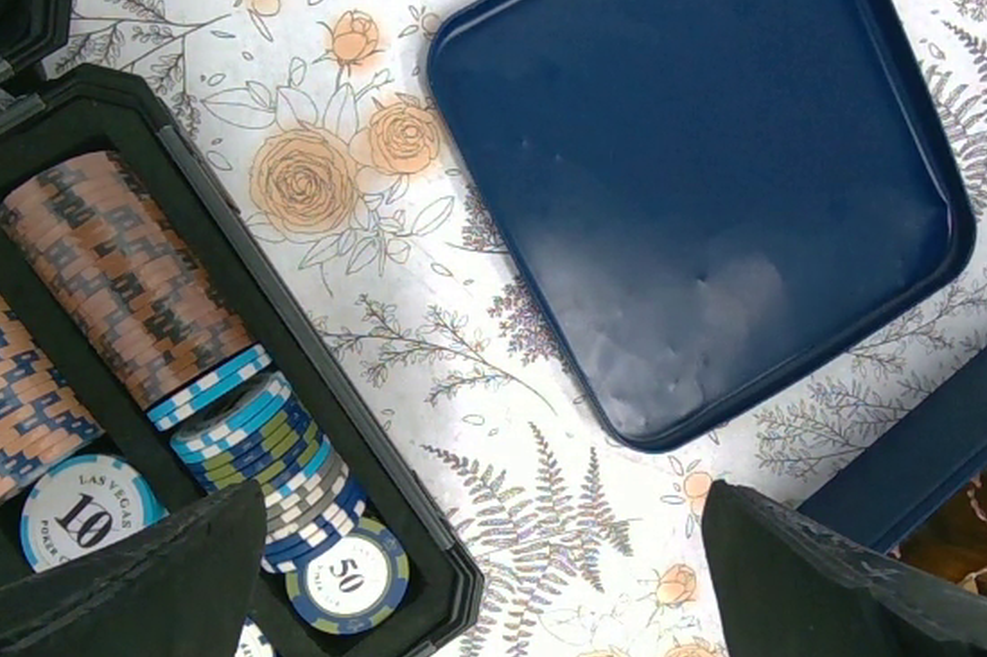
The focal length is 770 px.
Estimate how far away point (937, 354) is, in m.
0.343
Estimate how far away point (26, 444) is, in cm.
21.1
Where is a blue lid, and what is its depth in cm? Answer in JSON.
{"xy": [693, 121], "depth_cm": 31.1}
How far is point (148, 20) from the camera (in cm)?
26.9
